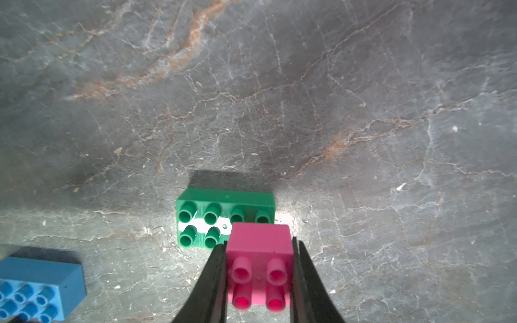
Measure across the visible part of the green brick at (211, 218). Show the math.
Physical span ≈ 6.1 cm
Edge pixels: (176, 216), (273, 222)
Span in the image = √((273 - 176)² + (222 - 216)²) = 97 px
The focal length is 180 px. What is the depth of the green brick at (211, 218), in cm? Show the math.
Depth = focal length · physical span / span in the image = 180 · 6.1 / 97 = 11.3 cm
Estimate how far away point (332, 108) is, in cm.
11.8
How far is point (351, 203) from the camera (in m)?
0.132
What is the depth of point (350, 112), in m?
0.118
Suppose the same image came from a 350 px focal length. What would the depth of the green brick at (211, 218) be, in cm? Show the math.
Depth = focal length · physical span / span in the image = 350 · 6.1 / 97 = 22.0 cm
